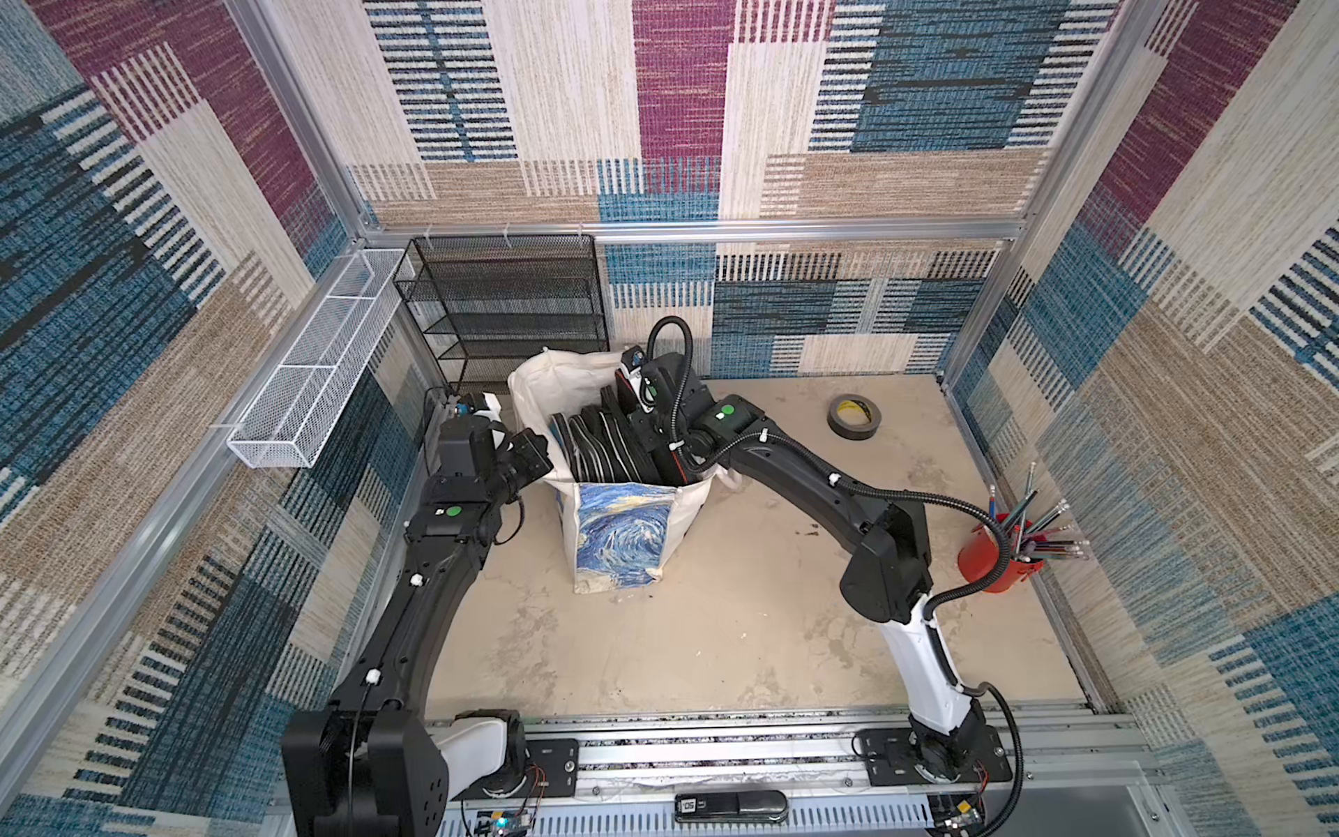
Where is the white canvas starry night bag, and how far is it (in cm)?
(616, 537), 81.6 cm
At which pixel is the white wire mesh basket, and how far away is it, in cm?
(288, 423), 71.5 cm
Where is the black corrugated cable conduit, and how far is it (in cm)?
(653, 344), 74.4 cm
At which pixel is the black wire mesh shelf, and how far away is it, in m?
(486, 305), 1.102 m
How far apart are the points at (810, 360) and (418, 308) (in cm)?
86.3
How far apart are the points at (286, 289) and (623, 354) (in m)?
0.506
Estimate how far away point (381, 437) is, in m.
1.020
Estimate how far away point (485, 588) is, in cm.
92.9
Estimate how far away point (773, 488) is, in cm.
62.0
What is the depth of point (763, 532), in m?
0.986
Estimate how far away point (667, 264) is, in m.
1.038
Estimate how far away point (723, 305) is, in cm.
111.5
